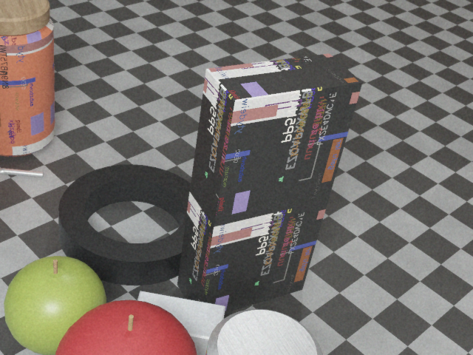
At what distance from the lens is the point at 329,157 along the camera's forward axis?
0.451 m

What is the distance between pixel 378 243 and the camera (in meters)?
0.587

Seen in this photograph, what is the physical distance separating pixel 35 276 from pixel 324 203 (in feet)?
0.634

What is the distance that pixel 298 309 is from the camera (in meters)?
0.516

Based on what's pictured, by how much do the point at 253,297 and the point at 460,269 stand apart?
184 mm

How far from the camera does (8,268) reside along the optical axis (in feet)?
1.661

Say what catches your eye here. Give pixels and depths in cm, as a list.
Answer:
- box (263, 177): 43.3 cm

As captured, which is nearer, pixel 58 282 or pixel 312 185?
pixel 58 282

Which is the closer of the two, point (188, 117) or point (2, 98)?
point (2, 98)

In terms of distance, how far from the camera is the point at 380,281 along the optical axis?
0.552m

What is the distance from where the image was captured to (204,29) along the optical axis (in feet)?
2.812

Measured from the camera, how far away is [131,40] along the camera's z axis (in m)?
0.808

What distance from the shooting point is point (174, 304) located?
46.5 centimetres

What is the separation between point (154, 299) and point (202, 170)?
0.312 ft

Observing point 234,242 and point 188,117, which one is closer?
point 234,242

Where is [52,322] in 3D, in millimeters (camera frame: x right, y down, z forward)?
(-110, 86, 419)

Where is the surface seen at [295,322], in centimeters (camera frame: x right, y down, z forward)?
(2.8, 6.7, 32.7)

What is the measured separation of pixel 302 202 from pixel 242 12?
19.79 inches
